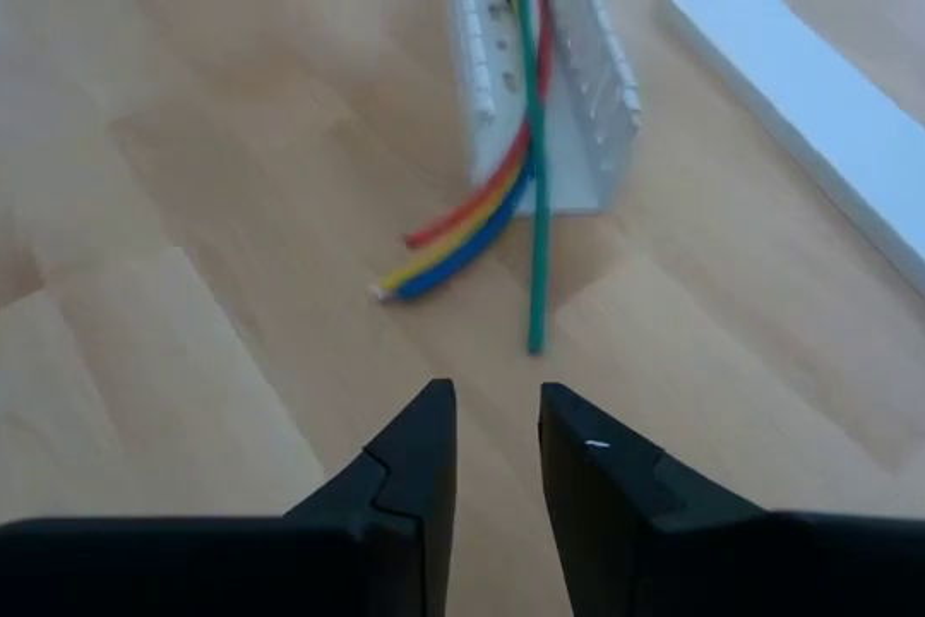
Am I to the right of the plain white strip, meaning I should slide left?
No

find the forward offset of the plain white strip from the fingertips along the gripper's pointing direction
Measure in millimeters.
125 mm

